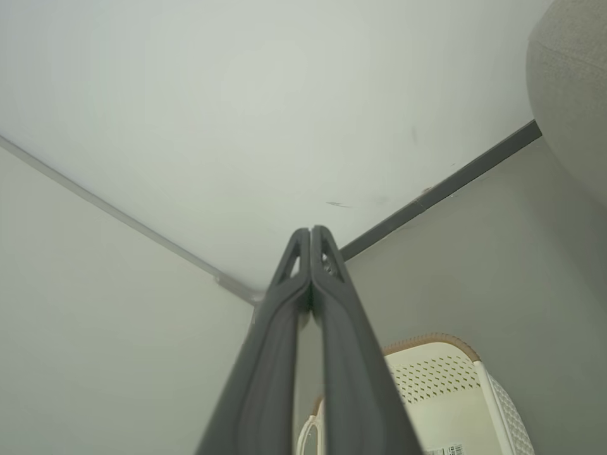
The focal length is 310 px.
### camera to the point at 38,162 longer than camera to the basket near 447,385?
yes

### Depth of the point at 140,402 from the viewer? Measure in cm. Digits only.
72.2

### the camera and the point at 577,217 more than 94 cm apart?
no

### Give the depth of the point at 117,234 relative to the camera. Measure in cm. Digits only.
91.7

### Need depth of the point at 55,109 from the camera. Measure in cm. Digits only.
74.5

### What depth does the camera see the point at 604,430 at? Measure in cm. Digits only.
37.9

